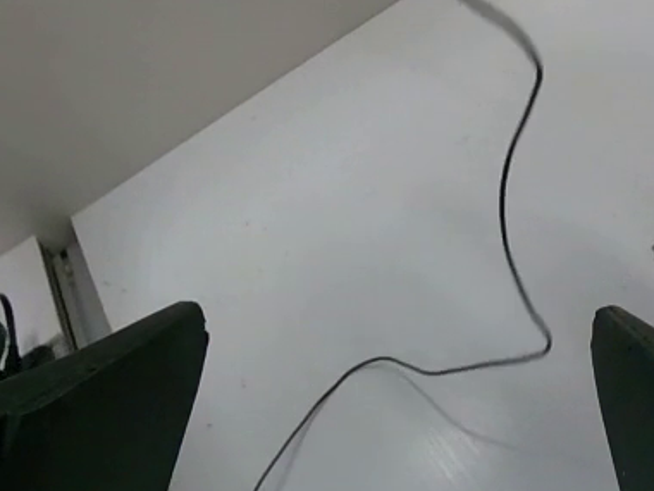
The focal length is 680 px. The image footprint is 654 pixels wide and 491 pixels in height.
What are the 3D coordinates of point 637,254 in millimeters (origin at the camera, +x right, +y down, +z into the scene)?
(229, 7, 473)

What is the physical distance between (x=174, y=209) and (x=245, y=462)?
0.34 metres

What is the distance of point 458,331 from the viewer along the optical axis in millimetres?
498

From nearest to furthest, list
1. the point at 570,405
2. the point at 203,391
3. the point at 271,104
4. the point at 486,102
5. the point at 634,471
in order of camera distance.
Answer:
the point at 634,471
the point at 570,405
the point at 203,391
the point at 486,102
the point at 271,104

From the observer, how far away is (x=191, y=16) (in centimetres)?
78.6

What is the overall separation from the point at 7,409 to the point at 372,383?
1.392 feet

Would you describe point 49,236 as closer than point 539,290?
No

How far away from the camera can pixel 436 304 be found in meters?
0.53

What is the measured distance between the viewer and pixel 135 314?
67.2 centimetres

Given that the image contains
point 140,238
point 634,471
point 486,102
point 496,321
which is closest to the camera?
point 634,471

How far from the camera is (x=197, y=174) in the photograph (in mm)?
792

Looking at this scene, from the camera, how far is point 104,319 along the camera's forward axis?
69.4 cm

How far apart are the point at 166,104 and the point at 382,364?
0.47 m

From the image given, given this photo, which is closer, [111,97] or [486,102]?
[486,102]

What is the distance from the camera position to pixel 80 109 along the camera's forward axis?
30.98 inches

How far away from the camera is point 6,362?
0.64m

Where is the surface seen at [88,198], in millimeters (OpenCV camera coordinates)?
(-279, -55, 842)

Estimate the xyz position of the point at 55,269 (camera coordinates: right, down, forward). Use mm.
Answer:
(-298, 26, 796)

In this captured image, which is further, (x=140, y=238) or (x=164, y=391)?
(x=140, y=238)

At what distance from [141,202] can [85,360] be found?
713 millimetres

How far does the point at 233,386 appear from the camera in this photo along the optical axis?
22.04 inches

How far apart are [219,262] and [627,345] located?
57.5cm

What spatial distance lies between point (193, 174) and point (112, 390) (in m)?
0.70
